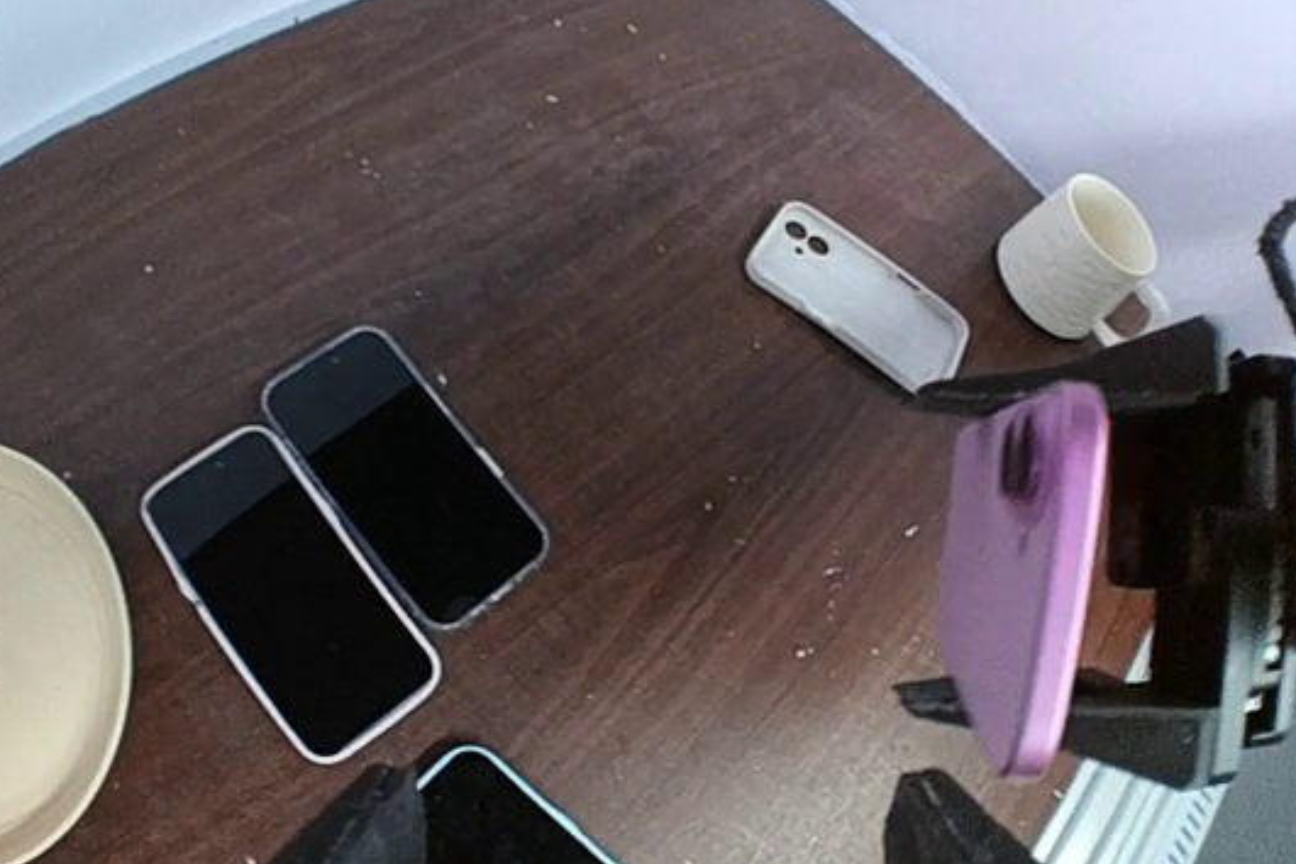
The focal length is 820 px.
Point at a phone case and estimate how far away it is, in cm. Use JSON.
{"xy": [809, 257], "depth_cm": 51.9}
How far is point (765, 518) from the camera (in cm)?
42.8
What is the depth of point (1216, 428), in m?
0.183
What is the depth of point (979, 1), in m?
0.644
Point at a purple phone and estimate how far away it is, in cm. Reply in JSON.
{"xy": [1031, 464], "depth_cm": 13.8}
